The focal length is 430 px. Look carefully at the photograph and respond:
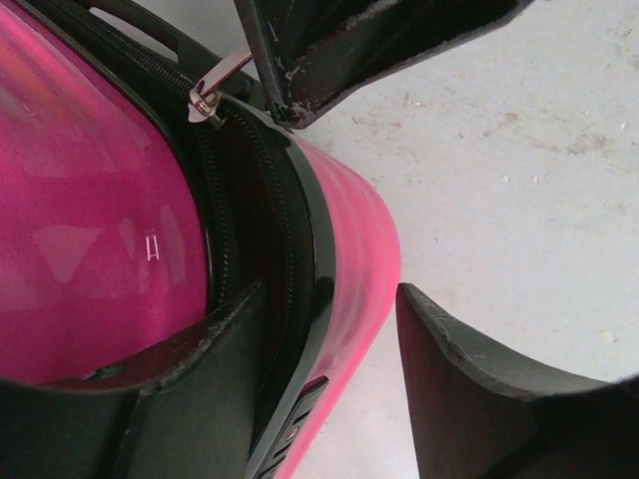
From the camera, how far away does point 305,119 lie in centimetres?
13.3

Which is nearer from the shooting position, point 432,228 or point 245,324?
point 245,324

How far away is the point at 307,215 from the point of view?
0.122m

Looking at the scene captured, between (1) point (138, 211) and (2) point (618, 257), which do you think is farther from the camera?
(2) point (618, 257)

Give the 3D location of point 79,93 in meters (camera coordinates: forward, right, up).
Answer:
(0.122, -0.067, 0.041)

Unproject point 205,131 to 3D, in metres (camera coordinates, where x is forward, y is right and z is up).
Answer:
(0.129, -0.034, 0.032)

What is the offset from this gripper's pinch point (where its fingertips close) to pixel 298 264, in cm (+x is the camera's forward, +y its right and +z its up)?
(-2.9, -0.8, 1.1)

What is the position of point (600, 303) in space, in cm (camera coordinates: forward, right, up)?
(18.9, 12.7, -2.9)

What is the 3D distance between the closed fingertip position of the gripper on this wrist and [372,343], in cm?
10.1

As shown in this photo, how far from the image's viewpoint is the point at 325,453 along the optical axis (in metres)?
0.250

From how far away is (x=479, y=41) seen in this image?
219mm

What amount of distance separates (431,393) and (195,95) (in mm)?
103

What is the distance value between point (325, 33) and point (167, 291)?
0.246 feet

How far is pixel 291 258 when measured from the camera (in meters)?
0.120

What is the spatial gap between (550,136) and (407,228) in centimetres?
8.2

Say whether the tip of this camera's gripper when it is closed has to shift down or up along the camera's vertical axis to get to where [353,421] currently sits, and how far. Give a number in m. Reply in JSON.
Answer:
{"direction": "down", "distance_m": 0.086}

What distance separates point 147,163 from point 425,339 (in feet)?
0.283

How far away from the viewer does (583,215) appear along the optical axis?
19.4cm

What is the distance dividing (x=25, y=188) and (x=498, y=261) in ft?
0.634

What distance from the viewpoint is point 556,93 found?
0.661 feet

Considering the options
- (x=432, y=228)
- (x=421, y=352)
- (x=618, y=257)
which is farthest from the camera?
(x=432, y=228)

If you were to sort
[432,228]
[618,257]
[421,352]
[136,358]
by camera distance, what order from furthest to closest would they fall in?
[432,228], [618,257], [421,352], [136,358]

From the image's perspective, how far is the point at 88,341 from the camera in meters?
0.095

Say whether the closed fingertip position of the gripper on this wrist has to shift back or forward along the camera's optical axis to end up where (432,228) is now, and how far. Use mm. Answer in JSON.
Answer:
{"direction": "forward", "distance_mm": 78}

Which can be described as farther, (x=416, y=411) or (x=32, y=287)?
(x=416, y=411)

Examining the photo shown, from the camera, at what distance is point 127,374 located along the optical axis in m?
0.073

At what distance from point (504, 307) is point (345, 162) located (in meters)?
0.118
